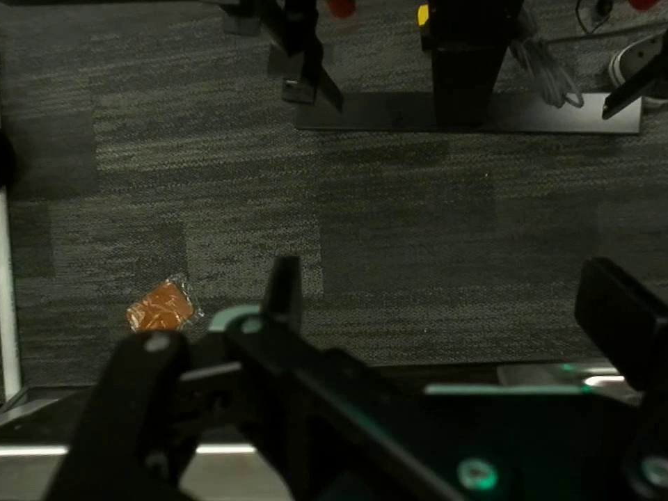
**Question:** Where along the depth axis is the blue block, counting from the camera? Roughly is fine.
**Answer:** Not found

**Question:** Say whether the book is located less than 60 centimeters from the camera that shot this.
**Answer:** No book in view

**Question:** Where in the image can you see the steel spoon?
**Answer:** No steel spoon visible

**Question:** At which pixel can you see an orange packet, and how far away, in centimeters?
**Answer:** <159, 308>, 105 centimeters

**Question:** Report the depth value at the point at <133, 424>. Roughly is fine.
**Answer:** Around 8 centimeters

